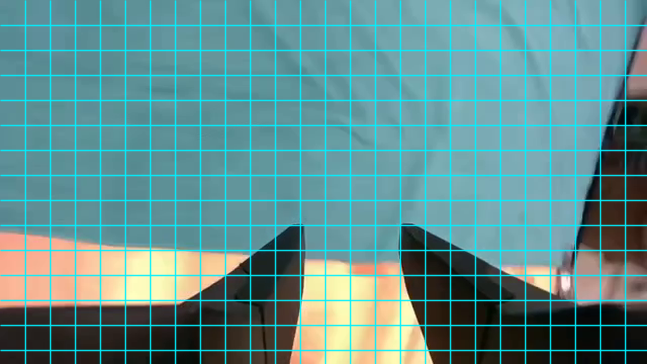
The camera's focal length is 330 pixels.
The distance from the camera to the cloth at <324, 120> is 11.3 in.
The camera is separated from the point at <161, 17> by 9.2 in.
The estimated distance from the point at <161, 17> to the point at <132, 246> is 6.7 in.
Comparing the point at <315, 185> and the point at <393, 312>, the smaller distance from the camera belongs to the point at <315, 185>.
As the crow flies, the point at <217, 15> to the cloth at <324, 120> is 4.5 in.
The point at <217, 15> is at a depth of 9.7 in.
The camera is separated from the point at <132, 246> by 9.7 in.
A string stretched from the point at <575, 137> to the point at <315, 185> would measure 13.7 in.
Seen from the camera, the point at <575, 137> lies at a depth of 16.0 in.
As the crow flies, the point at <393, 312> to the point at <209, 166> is 9.4 in.
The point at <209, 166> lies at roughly 10.3 in from the camera.
